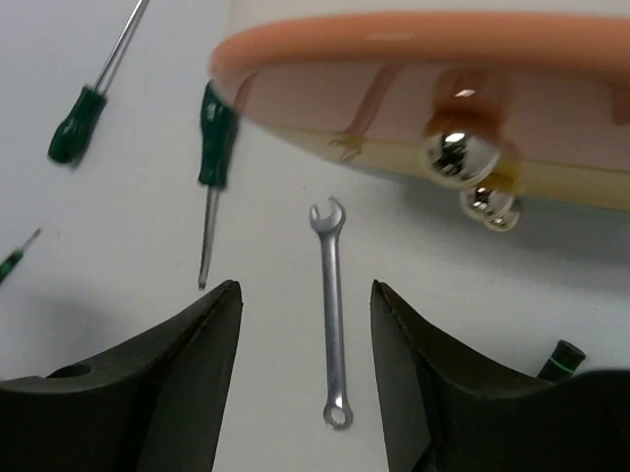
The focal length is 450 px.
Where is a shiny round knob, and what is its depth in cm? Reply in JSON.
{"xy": [459, 159], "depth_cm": 12.1}
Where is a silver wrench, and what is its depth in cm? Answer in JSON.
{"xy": [337, 413], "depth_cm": 36.7}
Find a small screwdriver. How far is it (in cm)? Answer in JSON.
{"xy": [221, 121], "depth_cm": 40.7}
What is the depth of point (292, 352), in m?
0.390
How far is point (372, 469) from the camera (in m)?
0.353
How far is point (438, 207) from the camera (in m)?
0.337
